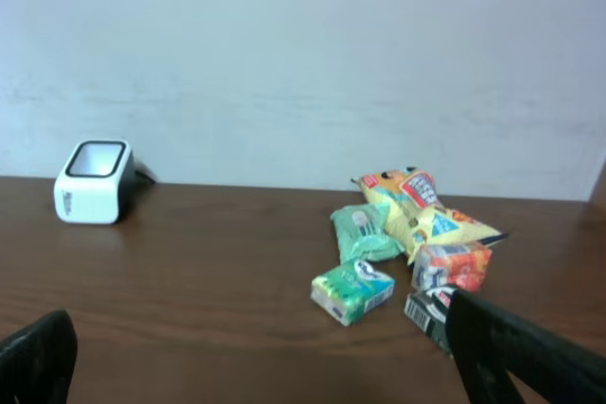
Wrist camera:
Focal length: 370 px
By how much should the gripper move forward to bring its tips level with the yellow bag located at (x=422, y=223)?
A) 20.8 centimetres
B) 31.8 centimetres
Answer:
B
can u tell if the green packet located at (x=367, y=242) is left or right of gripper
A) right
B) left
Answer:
A
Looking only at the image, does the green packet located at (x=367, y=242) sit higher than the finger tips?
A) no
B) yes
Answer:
B
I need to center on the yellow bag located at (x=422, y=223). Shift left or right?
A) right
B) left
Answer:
A
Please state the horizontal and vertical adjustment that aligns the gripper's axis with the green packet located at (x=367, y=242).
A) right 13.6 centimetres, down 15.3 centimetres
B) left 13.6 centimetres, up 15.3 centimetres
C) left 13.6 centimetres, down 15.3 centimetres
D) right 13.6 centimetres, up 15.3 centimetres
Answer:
A
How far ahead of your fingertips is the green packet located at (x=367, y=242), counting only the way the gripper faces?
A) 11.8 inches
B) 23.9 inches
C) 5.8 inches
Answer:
A
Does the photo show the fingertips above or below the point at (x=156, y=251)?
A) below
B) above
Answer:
A
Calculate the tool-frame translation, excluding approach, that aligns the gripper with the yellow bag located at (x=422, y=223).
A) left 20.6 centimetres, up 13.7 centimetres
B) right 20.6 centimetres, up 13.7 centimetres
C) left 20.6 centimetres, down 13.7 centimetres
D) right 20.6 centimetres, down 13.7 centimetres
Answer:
D
